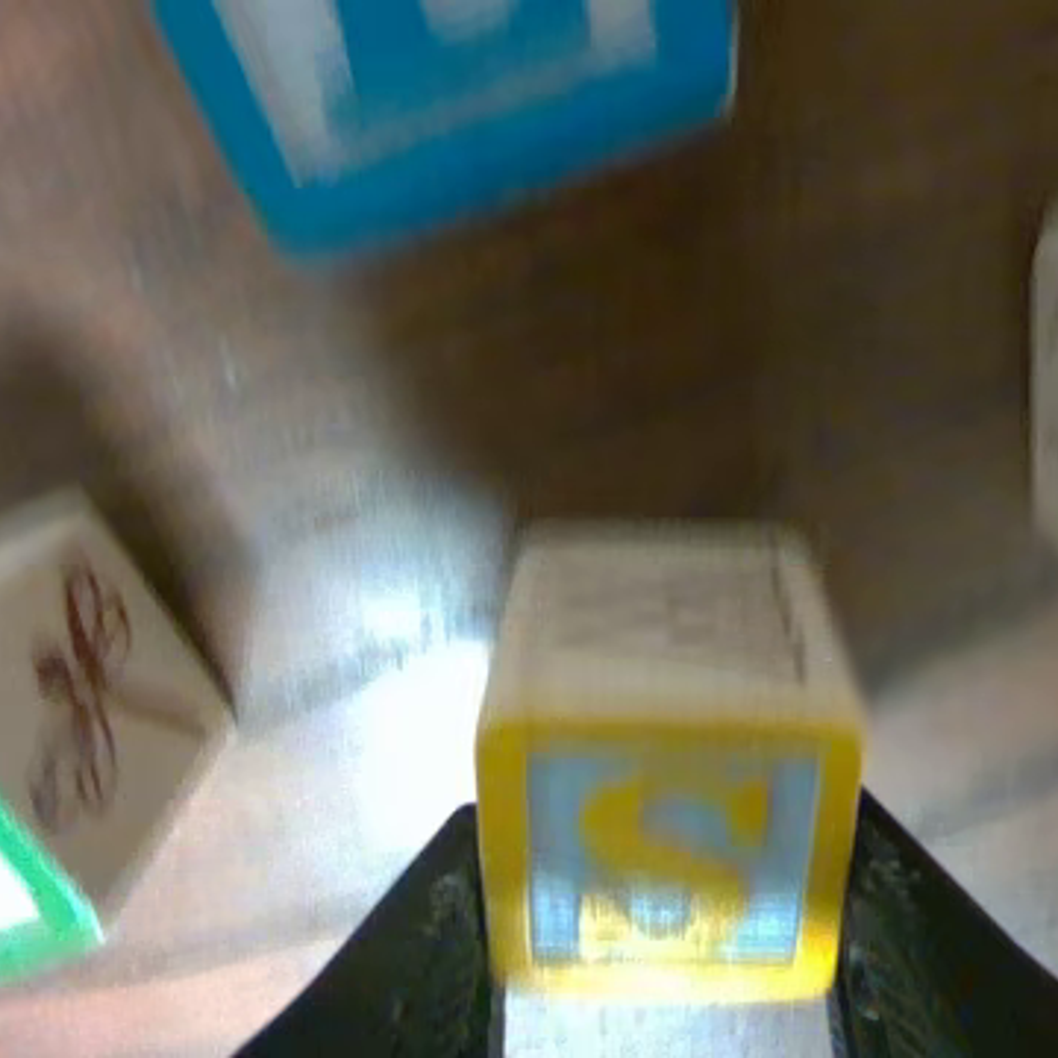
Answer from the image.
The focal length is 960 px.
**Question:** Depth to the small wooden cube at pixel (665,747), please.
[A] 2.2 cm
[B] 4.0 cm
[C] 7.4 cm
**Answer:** [C] 7.4 cm

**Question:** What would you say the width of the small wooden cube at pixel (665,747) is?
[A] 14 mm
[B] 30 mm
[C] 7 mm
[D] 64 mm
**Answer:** [B] 30 mm

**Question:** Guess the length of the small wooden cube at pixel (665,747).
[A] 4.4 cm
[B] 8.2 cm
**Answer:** [A] 4.4 cm

